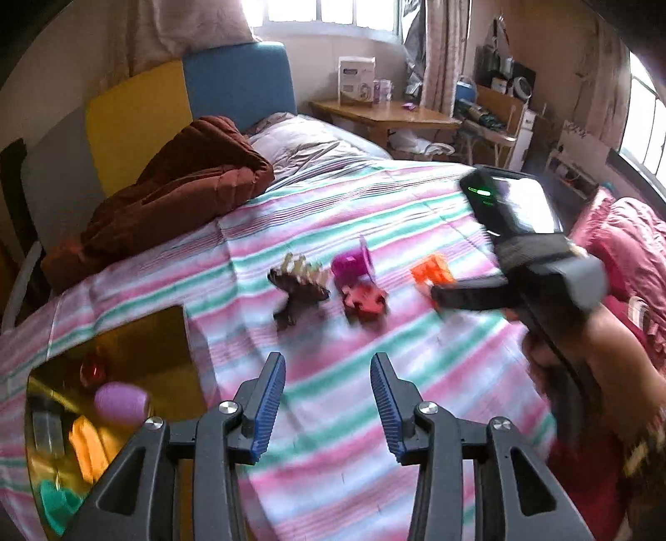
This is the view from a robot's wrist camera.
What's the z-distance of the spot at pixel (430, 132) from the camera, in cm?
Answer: approx. 92.9 centimeters
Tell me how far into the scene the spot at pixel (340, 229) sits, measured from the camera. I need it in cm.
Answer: approx. 34.8 centimeters
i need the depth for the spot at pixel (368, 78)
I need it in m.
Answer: approx. 0.783 meters
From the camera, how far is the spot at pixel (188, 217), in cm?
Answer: approx. 33.1 centimeters
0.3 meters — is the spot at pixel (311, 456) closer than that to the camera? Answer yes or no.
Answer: yes
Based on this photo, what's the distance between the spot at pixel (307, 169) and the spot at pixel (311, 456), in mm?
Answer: approx. 476 millimeters
